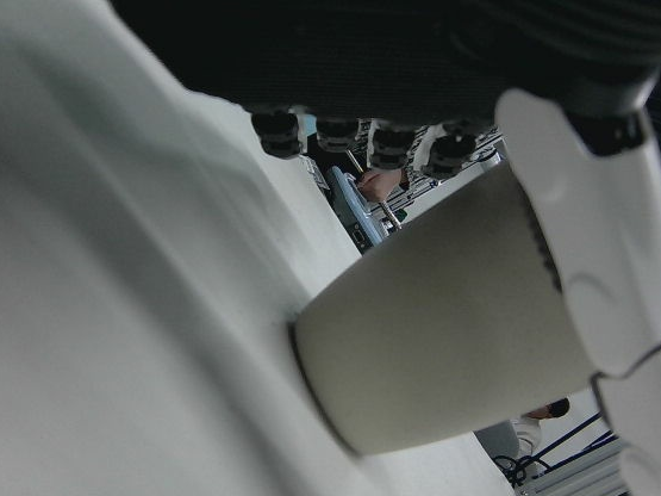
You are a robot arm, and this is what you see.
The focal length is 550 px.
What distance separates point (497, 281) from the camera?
146 mm.
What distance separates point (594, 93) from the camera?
68 mm.
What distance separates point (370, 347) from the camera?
161 mm.
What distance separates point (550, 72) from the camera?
70 mm.
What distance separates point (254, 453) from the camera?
115 mm.
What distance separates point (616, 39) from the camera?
61 mm.
